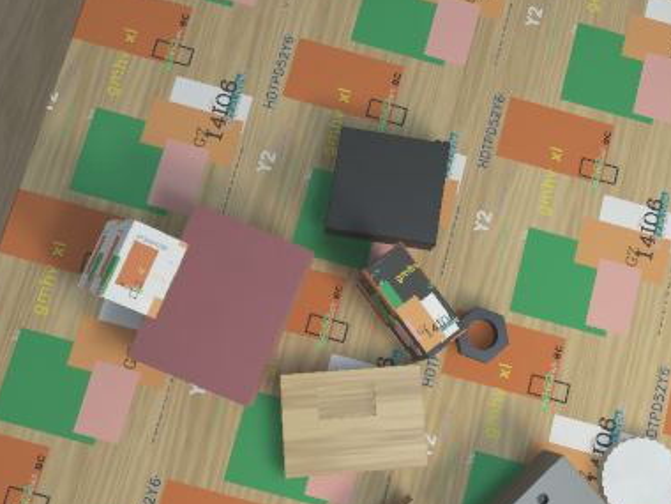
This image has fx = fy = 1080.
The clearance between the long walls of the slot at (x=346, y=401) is 2.0 cm.
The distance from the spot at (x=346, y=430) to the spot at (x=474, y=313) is 11.0 cm.
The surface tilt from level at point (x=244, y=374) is 0°.
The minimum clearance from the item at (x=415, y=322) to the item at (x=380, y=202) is 1.1 cm.
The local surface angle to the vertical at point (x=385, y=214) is 90°.
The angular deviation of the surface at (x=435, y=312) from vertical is 90°.
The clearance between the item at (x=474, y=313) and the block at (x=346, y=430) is 2.8 cm.
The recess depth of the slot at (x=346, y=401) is 0.3 cm.
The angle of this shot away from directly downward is 7°.
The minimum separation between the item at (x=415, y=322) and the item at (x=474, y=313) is 0.6 cm.
